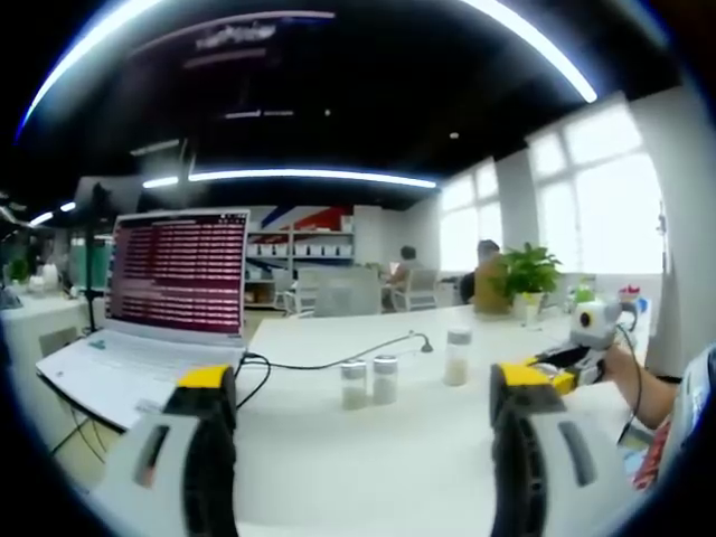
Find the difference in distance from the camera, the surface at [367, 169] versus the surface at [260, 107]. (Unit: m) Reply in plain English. Depth difference is 1.90 metres.
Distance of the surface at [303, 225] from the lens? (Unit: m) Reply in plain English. 5.05 metres or so.
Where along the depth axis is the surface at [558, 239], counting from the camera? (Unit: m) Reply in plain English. It's 1.96 metres away.
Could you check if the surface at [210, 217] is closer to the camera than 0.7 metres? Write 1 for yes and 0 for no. 1
